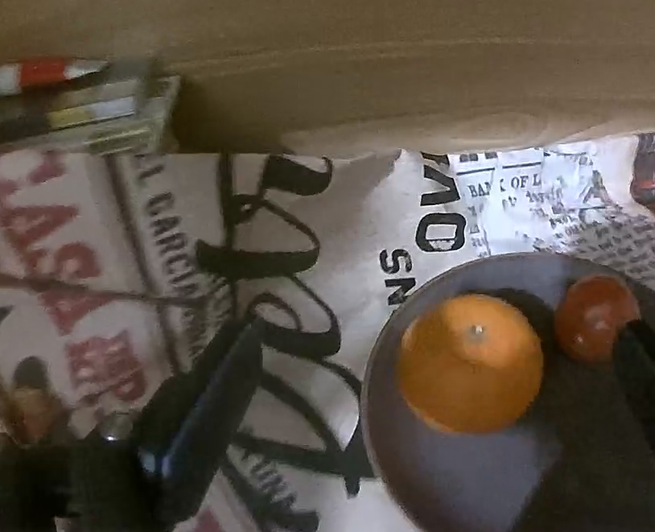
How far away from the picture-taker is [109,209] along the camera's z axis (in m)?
0.183

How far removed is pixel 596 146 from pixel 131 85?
33.4 cm

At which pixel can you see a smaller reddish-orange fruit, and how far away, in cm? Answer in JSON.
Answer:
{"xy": [597, 327], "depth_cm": 22.2}

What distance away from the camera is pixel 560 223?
335mm

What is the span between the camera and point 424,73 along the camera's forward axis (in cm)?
28.6

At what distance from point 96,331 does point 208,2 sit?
17.5 cm

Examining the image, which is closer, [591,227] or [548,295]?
[548,295]

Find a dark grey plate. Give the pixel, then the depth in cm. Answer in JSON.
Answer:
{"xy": [518, 509], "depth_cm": 19.8}

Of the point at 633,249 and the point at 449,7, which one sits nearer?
the point at 449,7

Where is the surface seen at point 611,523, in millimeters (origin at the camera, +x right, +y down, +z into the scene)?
(122, 128, 182)

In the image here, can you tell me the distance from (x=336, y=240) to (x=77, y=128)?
156mm

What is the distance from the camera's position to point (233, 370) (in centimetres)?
10.4

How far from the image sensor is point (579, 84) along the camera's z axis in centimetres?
30.3

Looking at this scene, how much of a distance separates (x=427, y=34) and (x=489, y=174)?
0.119 metres

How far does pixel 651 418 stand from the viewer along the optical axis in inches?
3.23

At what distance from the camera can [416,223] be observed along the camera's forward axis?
0.310 m

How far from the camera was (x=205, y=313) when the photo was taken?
0.231 metres

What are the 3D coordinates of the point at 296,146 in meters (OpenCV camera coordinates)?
(-0.021, -0.076, 0.313)

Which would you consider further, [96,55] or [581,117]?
[581,117]

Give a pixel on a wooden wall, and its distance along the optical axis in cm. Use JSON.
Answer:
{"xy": [438, 10], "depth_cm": 25.5}
